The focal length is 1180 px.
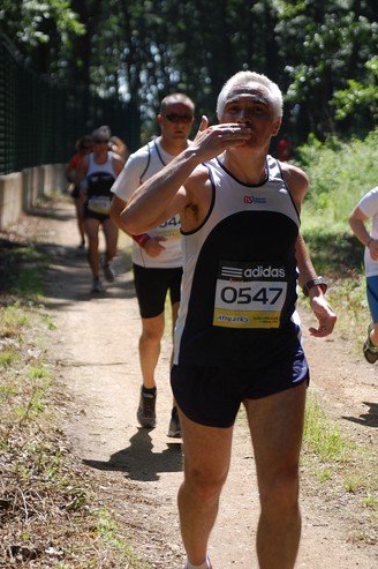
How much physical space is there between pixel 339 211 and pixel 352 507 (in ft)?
53.2

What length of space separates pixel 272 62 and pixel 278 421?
47.5 m

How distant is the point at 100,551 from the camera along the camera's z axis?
5.25 meters

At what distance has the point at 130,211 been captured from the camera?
4.28 metres

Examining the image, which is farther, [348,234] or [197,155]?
[348,234]

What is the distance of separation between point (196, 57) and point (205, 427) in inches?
2650

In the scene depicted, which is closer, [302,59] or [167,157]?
[167,157]

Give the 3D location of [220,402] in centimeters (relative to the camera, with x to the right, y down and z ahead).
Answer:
(12, 43, 433)

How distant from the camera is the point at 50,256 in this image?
19411mm

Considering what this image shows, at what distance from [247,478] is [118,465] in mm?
833

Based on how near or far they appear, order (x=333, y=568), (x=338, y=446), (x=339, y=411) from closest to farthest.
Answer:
1. (x=333, y=568)
2. (x=338, y=446)
3. (x=339, y=411)

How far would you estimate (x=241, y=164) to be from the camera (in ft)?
14.5

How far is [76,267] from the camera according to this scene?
740 inches

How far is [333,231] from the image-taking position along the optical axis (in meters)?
19.9

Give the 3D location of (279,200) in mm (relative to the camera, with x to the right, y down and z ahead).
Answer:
(339, -315, 4426)

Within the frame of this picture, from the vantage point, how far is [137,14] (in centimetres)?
7030

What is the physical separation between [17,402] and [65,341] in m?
3.67

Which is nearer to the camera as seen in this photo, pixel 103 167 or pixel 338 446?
pixel 338 446

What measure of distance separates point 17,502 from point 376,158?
16478mm

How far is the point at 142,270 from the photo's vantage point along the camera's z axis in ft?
25.8

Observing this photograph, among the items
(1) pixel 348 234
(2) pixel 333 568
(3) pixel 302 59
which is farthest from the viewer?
(3) pixel 302 59

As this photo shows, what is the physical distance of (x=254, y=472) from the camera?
712 cm

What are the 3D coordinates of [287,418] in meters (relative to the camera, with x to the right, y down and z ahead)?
(0.35, 0.48, 4.23)
